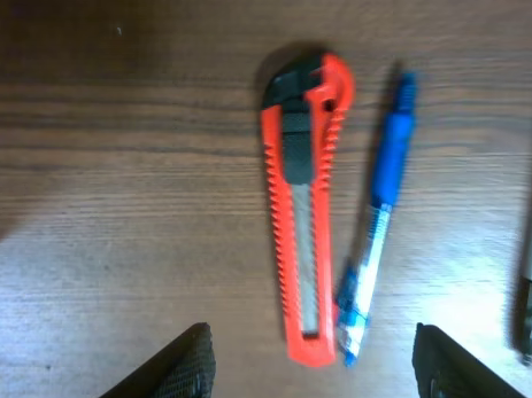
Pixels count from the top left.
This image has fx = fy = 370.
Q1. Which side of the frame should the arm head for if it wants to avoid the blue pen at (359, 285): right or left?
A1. Left.

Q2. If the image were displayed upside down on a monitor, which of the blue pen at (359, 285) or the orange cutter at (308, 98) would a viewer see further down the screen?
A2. The orange cutter.

